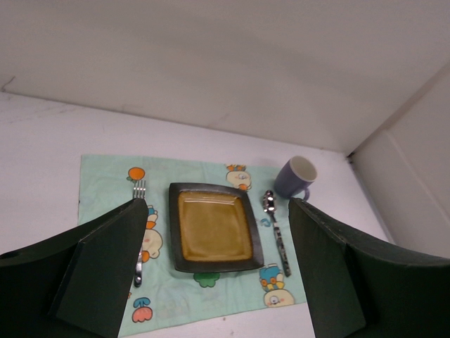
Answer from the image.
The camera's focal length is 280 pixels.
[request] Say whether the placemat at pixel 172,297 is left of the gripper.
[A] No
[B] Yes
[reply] B
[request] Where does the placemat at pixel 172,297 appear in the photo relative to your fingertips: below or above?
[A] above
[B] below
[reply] B
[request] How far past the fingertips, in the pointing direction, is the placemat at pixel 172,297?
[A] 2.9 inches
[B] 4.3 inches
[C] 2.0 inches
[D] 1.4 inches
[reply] C
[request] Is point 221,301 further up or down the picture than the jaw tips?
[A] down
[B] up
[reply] A
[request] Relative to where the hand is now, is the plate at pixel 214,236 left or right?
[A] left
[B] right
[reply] A
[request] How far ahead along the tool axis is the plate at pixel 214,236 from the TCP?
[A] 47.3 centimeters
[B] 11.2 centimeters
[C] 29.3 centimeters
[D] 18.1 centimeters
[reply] D
